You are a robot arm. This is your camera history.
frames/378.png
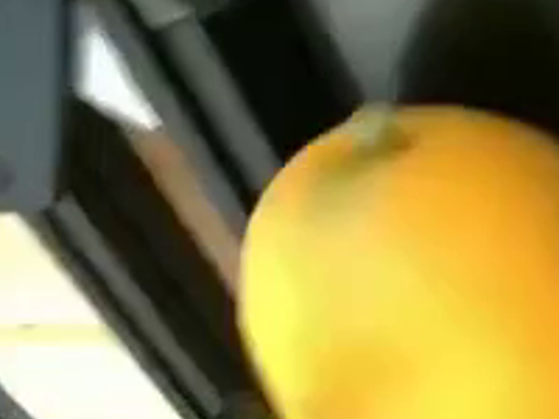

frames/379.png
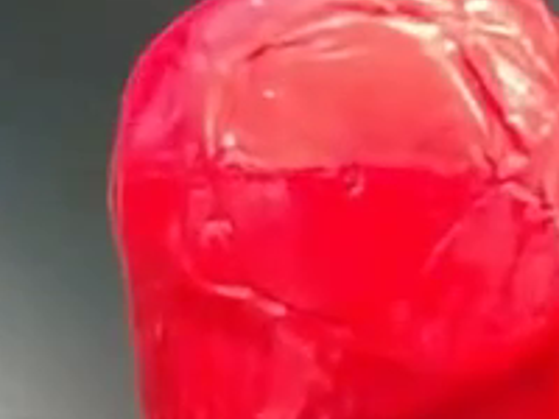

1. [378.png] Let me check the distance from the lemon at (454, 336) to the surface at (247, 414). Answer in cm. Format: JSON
{"value_cm": 2.5}
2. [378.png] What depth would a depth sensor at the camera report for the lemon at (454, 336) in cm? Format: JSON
{"value_cm": 10.4}
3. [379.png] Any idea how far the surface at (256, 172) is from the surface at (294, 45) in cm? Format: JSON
{"value_cm": 1.0}
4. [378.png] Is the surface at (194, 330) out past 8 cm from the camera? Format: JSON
{"value": true}
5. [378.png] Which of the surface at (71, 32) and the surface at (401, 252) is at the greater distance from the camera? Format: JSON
{"value": "surface at (71, 32)"}
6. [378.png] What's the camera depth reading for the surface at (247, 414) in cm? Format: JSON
{"value_cm": 10.0}
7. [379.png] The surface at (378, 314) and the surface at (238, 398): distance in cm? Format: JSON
{"value_cm": 1.2}
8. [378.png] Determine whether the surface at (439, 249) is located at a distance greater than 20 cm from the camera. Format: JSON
{"value": false}
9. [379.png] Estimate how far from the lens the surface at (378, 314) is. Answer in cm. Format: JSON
{"value_cm": 6.0}
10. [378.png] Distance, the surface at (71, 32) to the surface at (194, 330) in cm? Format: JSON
{"value_cm": 8.0}
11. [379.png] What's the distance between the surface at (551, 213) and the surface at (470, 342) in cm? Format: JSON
{"value_cm": 1.0}
